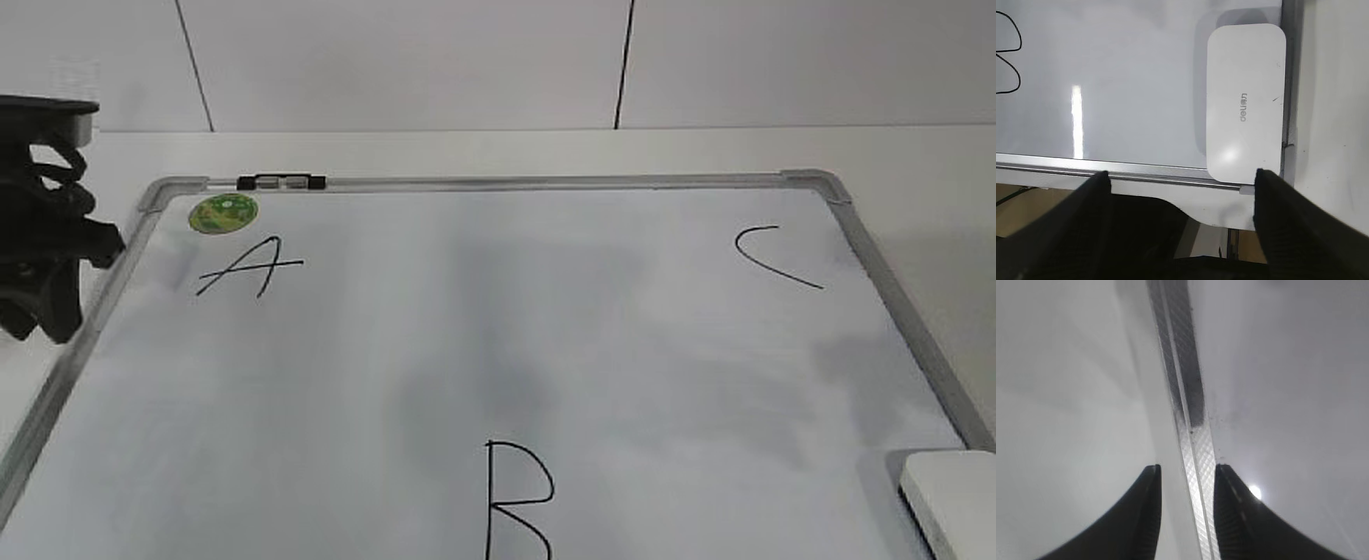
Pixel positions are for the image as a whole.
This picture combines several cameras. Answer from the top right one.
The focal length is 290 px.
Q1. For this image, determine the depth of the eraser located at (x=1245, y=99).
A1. around 234 millimetres

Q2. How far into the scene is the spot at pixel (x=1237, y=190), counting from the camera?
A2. around 278 millimetres

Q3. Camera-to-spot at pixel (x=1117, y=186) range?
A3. around 312 millimetres

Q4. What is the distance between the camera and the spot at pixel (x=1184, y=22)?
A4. around 264 millimetres

